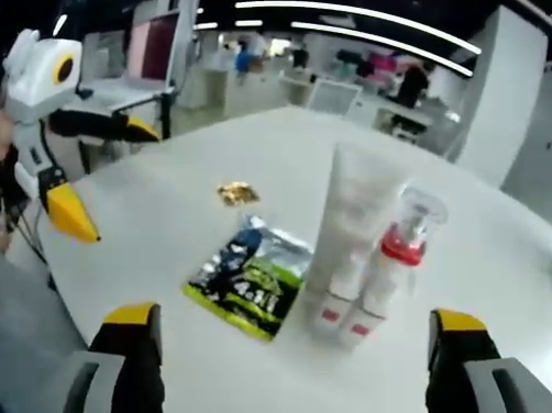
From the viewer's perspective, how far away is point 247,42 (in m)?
3.442

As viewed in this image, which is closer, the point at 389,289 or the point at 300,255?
the point at 389,289

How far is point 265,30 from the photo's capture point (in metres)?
3.538

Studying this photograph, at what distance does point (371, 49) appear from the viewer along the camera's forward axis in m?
3.120

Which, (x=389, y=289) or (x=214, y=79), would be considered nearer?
(x=389, y=289)

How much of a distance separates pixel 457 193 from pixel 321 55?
394.3 centimetres

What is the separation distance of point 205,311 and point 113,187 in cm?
33.1

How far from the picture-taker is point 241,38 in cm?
344.5

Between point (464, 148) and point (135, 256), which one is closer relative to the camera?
point (135, 256)

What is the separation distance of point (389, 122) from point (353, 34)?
226.9 cm

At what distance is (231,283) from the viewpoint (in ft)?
0.871

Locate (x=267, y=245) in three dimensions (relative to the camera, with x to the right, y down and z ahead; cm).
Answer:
(-1.2, 5.5, 32.5)

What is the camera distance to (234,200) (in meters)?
0.407

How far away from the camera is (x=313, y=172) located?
0.530 m

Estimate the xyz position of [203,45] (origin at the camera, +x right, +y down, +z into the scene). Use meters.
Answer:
(-1.386, -2.918, 3.388)

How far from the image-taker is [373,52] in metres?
3.131

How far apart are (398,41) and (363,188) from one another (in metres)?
4.613

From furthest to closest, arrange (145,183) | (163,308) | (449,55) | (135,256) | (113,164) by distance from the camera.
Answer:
(449,55), (113,164), (145,183), (135,256), (163,308)

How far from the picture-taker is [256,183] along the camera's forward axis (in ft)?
1.506

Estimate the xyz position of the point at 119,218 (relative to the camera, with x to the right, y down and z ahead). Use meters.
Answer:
(-0.262, 0.020, 0.325)

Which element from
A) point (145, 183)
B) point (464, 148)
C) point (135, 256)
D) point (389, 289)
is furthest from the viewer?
point (464, 148)

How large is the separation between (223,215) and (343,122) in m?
0.863

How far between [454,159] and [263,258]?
114.31 inches
